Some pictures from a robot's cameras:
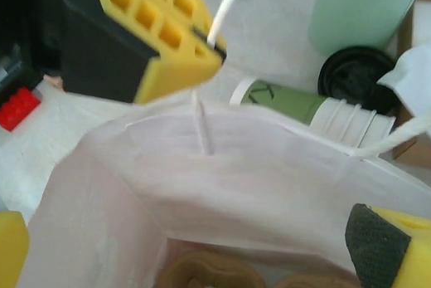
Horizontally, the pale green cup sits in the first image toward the right.
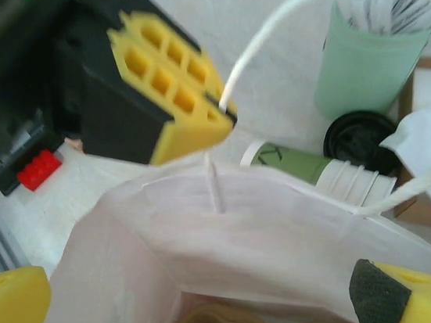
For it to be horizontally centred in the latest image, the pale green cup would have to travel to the left.
